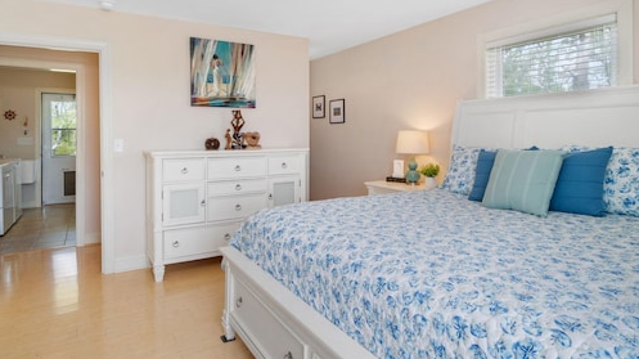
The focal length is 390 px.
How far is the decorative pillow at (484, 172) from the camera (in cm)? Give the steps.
Endpoints: (488, 150), (473, 201)
Physical size ≈ 36.1 cm
Size in pixels = √((488 - 473)² + (201 - 150)²) = 53 px
Depth = focal length · physical size / size in pixels = 390 · 36.1 / 53 = 265.6 cm
